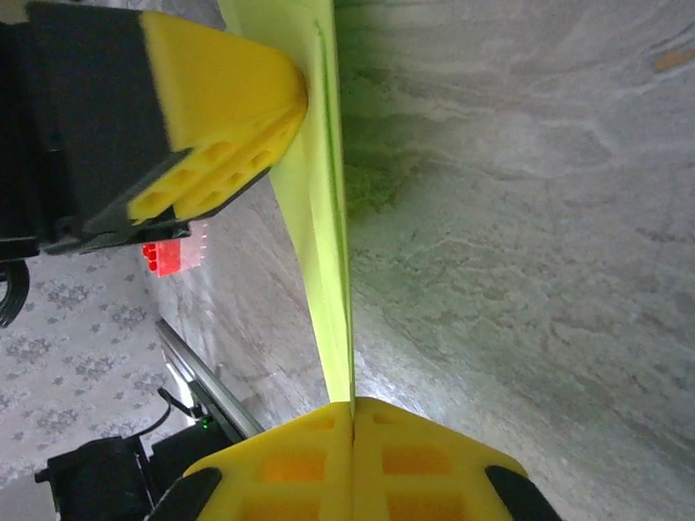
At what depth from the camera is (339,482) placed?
2.37 inches

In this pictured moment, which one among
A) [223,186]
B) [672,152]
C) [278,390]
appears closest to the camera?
[672,152]

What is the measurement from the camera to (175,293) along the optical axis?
17.23 inches

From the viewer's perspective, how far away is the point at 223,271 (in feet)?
0.895

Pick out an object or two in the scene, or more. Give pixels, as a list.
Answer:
- sheet (327, 251)

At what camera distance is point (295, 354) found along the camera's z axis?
0.211m

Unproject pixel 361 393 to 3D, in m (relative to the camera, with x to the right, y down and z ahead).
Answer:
(0.005, 0.052, 0.166)

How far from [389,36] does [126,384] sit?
2.321ft

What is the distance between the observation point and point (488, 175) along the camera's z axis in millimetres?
89

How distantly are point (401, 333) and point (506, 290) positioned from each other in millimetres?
45

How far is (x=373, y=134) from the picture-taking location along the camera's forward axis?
0.115 m

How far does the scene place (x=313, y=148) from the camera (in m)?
0.123

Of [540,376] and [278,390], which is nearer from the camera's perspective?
[540,376]

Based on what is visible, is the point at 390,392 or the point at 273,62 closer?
the point at 273,62

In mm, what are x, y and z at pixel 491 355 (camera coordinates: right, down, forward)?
(35, 23, 104)

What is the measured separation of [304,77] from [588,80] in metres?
0.076

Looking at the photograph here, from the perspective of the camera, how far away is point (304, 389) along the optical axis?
21.5 cm

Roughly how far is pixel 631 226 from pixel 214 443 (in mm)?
415
